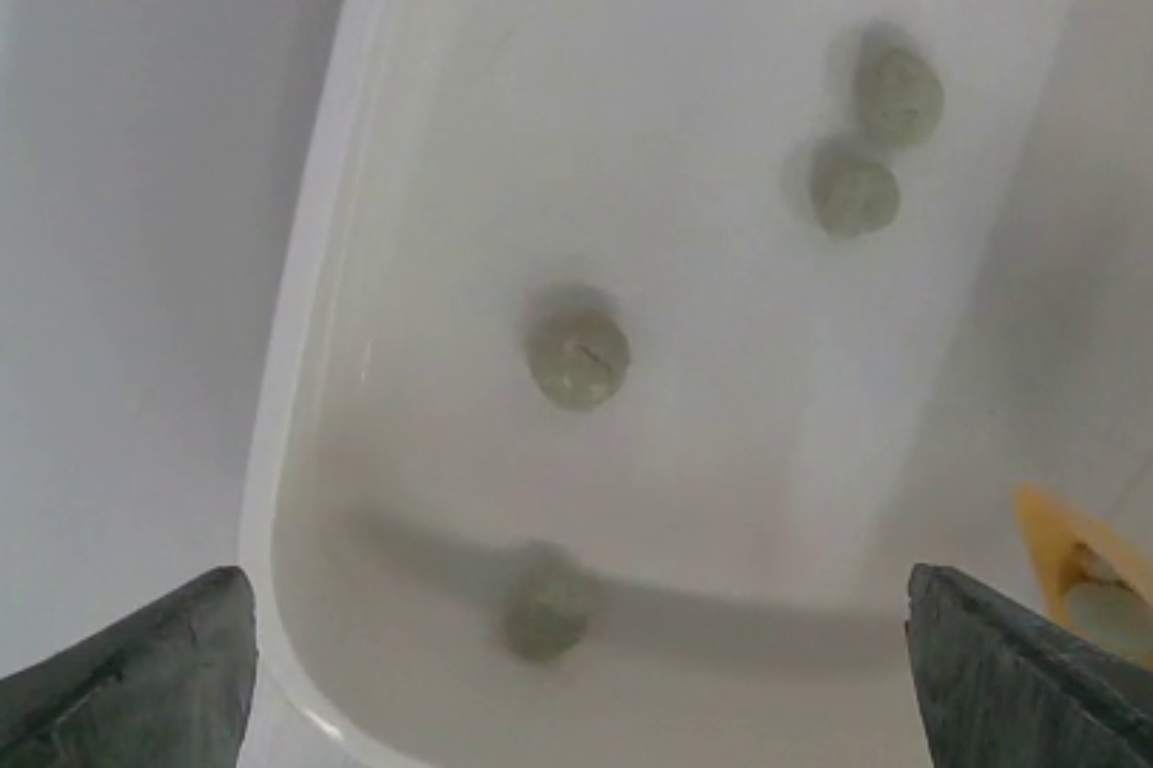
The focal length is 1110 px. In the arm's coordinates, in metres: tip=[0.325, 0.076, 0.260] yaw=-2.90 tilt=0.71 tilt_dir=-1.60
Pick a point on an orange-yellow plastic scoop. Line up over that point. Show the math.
Orange-yellow plastic scoop: pixel (1077, 550)
Going straight down, the gripper lands at: (431, 372)
Gap right in the picture ≈ 0.216 m
Gap up in the picture ≈ -0.064 m
Picture right, in the arm's axes = (cos(yaw), sin(yaw)) = (cos(-2.90), sin(-2.90)) = (-0.971, -0.239)
Picture up, in the arm's axes = (-sin(yaw), cos(yaw)) = (0.239, -0.971)
Move = gap right · picture right + gap up · picture up = 0.216 · (-0.971, -0.239) + (-0.064) · (0.239, -0.971) = (-0.225, 0.011) m
Target = tip + move = (0.325, 0.076) + (-0.225, 0.011) = (0.100, 0.087) m
Distance to move = √((-0.225)² + 0.011²) = 0.225 m
Already lined up (within 0.02 m)? 0.225 ≥ 0.02, so no
